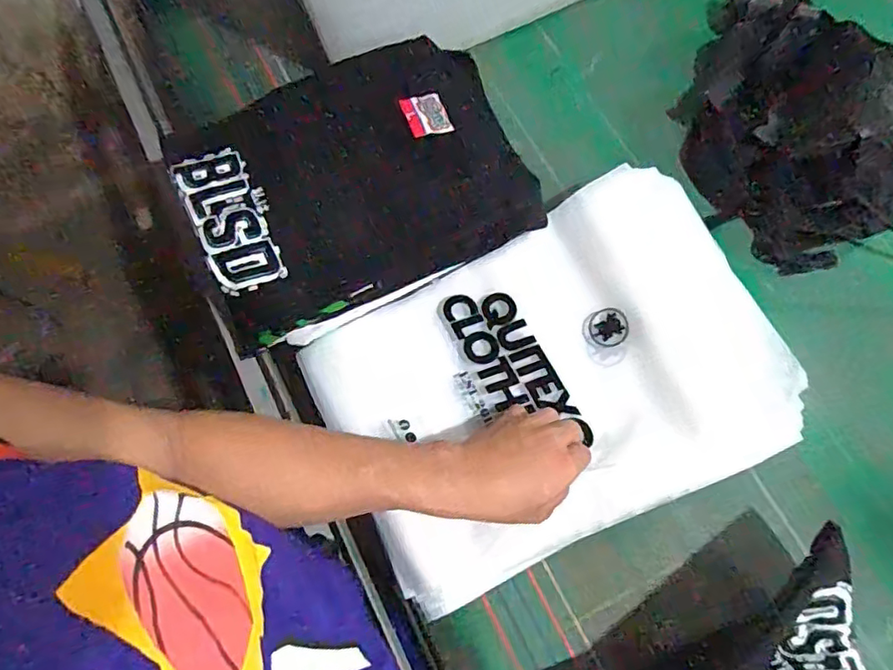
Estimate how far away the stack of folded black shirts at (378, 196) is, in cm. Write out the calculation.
Edges: (201, 258), (502, 126)
Physical size ≈ 32.3 cm
Apparent size = √((502 − 201)² + (258 − 126)²) = 329 px
Focal length ≈ 570 px
Depth = focal length × physical size ÷ apparent size = 570 × 32.3 ÷ 329 = 56.0 cm
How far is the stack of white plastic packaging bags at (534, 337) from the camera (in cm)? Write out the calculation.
Edges: (378, 528), (777, 329)
Physical size ≈ 41.0 cm
Apparent size = √((777 − 378)² + (528 − 329)²) = 446 px
Depth = focal length × physical size ÷ apparent size = 570 × 41.0 ÷ 446 = 52.4 cm
